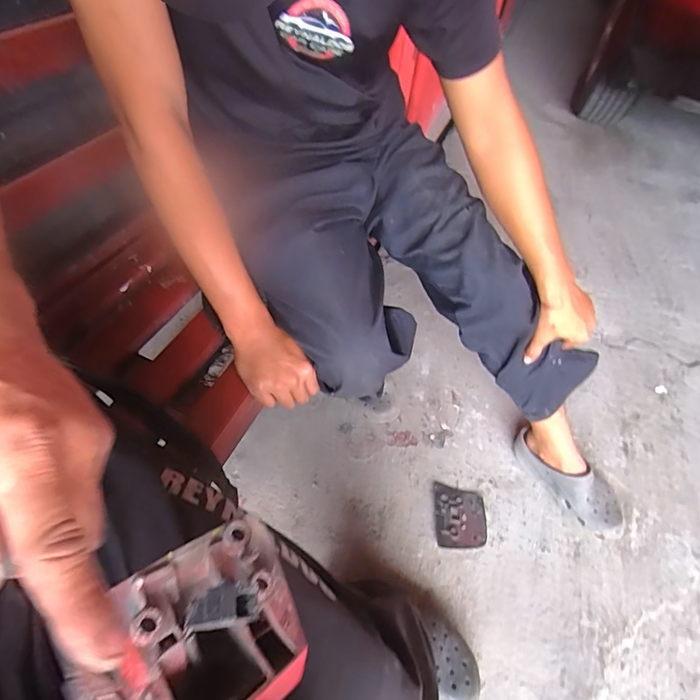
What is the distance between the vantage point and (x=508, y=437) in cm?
103.3

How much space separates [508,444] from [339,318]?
65.8 cm

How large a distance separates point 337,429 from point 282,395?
46.3 centimetres

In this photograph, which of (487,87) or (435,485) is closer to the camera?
(487,87)

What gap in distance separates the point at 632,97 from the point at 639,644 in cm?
224.3

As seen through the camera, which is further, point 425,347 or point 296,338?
point 425,347

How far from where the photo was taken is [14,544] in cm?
16.5

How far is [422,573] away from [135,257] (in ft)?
2.478

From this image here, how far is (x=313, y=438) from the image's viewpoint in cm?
99.7

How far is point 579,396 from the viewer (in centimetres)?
112.4

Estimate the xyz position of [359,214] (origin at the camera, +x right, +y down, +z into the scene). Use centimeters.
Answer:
(1.5, -20.9, 68.7)

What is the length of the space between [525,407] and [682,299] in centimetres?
91.8

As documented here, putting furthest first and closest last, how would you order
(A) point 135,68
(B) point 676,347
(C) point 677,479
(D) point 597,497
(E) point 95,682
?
1. (B) point 676,347
2. (C) point 677,479
3. (D) point 597,497
4. (A) point 135,68
5. (E) point 95,682

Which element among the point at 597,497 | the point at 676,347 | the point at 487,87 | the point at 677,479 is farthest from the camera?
the point at 676,347

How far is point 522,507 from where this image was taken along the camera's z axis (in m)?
0.940

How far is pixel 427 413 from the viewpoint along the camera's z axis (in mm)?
1058

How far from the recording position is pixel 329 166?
2.145ft

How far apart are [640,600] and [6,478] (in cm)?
105.7

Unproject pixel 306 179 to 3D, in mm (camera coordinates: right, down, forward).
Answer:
(-63, -243, 636)

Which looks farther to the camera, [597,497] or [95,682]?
[597,497]

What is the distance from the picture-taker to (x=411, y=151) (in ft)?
2.328

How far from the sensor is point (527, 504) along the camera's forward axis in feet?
3.099

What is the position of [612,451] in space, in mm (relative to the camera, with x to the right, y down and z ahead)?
(616, 237, 1043)
